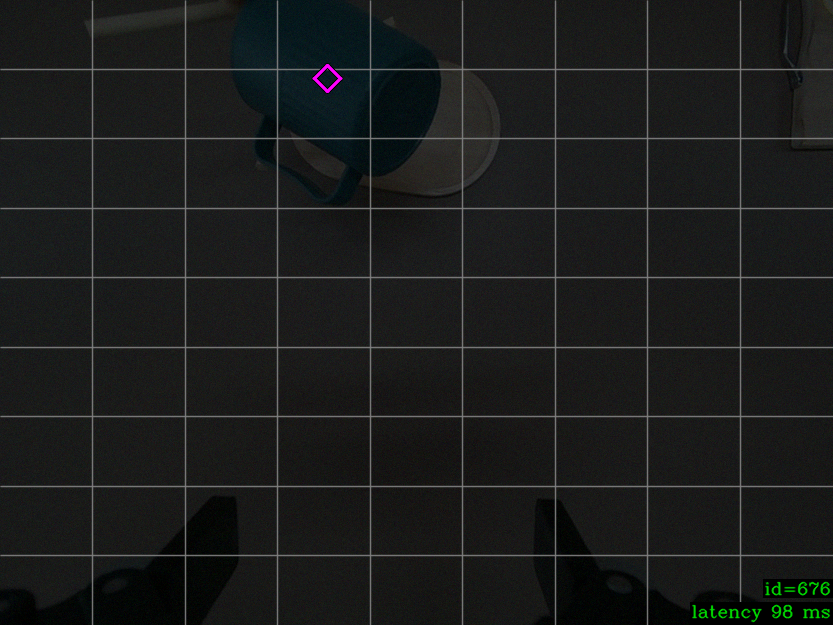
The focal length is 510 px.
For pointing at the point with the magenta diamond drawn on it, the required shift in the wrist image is up.
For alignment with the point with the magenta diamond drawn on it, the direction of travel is left.
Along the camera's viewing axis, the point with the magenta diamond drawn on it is 10.2in out.
